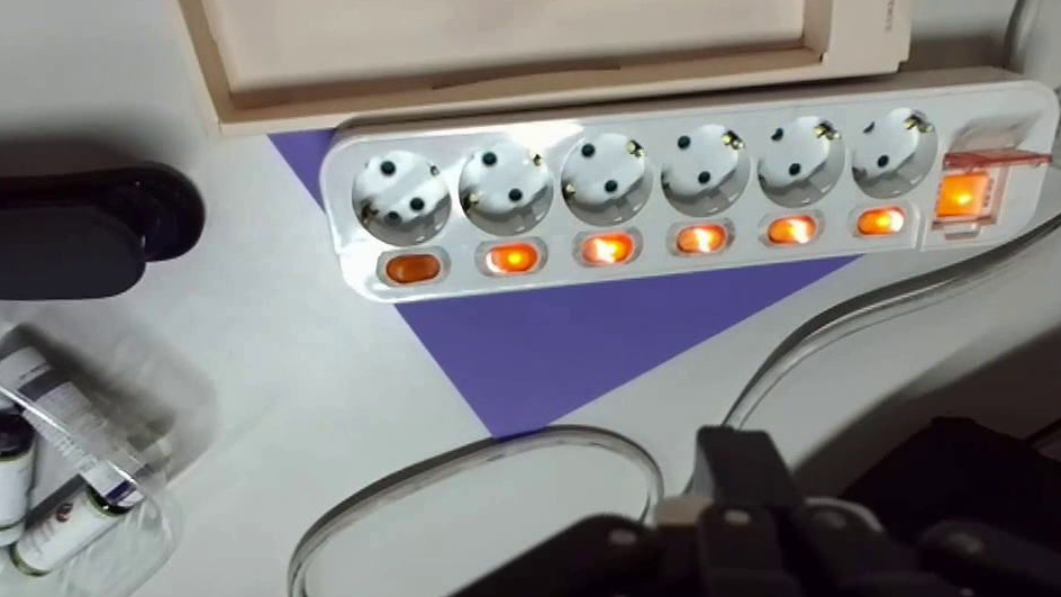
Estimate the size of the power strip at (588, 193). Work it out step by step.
Actual size ≈ 30.6 cm
Endpoints: (329, 217), (1046, 152)
Size in the image = √((1046 − 329)² + (217 − 152)²) = 720 px
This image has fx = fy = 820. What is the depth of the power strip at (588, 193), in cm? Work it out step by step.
Distance = focal length × actual size ÷ size in the image = 820 × 30.6 ÷ 720 = 34.9 cm
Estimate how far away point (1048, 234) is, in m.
0.431
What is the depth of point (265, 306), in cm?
38.7
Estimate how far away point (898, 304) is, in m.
0.437
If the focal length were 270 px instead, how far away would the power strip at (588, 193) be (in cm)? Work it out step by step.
Distance = focal length × actual size ÷ size in the image = 270 × 30.6 ÷ 720 = 11.5 cm
